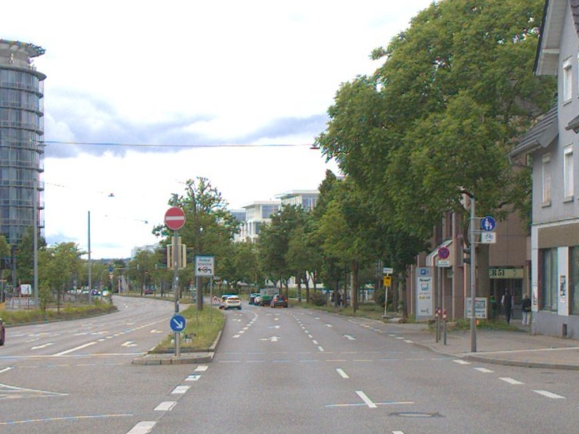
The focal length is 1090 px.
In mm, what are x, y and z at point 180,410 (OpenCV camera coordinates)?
(-1564, 2653, 15593)

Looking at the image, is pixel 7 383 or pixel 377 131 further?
pixel 377 131

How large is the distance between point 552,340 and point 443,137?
39.4ft

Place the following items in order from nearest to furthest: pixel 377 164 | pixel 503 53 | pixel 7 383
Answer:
pixel 7 383 → pixel 503 53 → pixel 377 164

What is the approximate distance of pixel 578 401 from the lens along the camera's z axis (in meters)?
16.5

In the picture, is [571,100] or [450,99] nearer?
[571,100]

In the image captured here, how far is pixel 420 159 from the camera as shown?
43.7 m

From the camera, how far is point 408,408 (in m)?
15.5

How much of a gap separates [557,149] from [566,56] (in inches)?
117

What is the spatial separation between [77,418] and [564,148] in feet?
81.2

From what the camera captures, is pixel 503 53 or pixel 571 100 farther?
pixel 503 53

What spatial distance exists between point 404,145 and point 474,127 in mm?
3554

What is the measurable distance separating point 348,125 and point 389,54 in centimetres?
487

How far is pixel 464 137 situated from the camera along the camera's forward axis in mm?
43495

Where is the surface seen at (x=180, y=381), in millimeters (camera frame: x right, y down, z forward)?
(-2148, 3089, 21321)

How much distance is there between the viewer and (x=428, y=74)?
4631 cm

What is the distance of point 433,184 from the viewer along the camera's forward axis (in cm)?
4351

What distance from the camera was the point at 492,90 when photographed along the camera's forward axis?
44.8 m

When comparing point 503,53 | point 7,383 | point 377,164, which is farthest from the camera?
point 377,164

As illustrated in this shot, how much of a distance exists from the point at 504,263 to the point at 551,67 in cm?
2402

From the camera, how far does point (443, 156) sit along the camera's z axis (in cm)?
4388

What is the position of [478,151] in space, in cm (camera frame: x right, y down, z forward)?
(748, -245, 4321)

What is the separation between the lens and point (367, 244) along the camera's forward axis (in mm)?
71385
